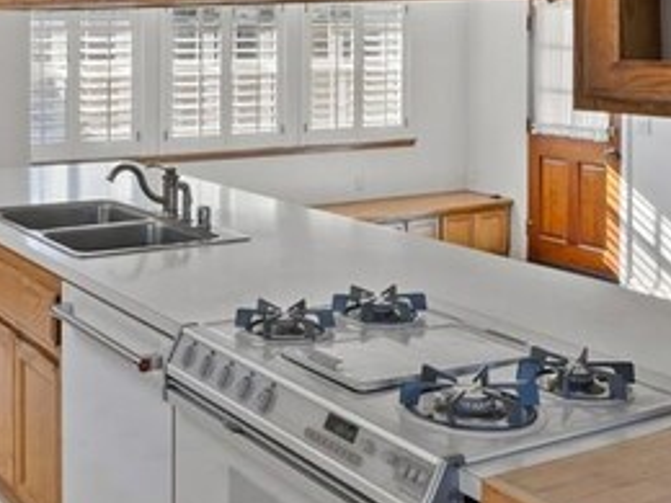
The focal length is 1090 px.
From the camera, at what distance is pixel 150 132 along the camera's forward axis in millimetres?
6436

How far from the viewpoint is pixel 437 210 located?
7.44 meters

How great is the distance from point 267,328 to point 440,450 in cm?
60

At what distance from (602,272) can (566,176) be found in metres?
0.68

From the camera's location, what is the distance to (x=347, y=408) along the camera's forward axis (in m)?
1.80

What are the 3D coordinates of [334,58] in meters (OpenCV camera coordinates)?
(-0.01, -1.30, 7.34)

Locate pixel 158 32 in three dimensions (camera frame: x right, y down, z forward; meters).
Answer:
(-1.05, -1.31, 6.38)

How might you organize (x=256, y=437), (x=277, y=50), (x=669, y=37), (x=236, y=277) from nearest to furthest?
1. (x=669, y=37)
2. (x=256, y=437)
3. (x=236, y=277)
4. (x=277, y=50)

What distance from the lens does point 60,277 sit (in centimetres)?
273

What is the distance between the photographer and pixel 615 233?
7.48 m

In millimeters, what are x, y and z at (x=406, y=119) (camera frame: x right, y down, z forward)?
(491, -936, 7858)

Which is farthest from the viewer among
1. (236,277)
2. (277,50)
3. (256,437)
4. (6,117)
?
(277,50)

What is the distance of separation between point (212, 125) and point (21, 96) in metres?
1.57

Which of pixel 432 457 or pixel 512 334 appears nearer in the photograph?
pixel 432 457

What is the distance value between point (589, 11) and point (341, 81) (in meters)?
5.78

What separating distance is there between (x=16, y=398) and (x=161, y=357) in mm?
1003

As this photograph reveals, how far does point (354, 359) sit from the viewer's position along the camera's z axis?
80.6 inches

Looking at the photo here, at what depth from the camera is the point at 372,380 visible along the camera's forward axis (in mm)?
1924

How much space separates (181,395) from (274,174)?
5033mm

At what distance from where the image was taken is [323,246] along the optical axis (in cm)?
307

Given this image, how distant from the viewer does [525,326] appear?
2330 millimetres

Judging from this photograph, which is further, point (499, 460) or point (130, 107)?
point (130, 107)

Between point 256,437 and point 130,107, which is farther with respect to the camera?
point 130,107
